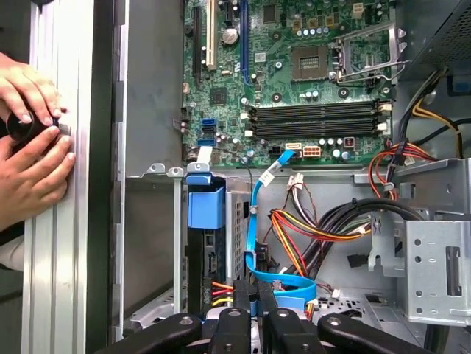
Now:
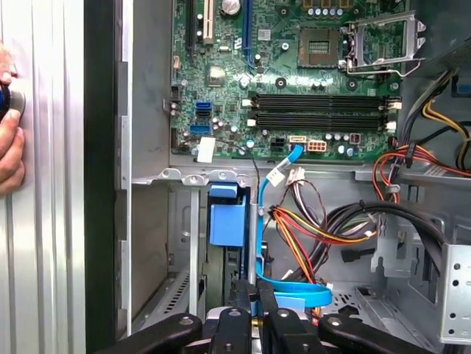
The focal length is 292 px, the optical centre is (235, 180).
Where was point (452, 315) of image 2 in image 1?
[418, 292]
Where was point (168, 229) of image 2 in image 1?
hidden
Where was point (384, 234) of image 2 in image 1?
[379, 232]
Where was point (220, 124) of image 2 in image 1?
[222, 137]
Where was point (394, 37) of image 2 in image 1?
[381, 46]
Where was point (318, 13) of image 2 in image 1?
[306, 34]
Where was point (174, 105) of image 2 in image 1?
[183, 124]
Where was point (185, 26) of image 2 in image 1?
[192, 58]
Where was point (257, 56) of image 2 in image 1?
[253, 75]
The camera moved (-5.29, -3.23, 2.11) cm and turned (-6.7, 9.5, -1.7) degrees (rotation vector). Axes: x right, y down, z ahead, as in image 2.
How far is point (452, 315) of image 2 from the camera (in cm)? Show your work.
Match in image 1: (418, 292)
Lens distortion: small
Corrected for the turn = (418, 292) rotated by (6.7, -9.5, 1.7) degrees = (349, 251)
Disparity in x = 349 − 452 = -103 px
Pixels from centre = 349 − 235 = 114 px
Depth = (focal length × move right − pixels from centre × move ahead) / disparity = (292 × (-5.29) − 114 × 2.11) / (-103) = (-1544.68 − 240.54) / (-103) = -1785.22 / (-103) = 17.3 cm
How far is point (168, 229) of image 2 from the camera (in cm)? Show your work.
Match in image 1: hidden, so can't triangulate
Depth by eye ≈ 34.5 cm
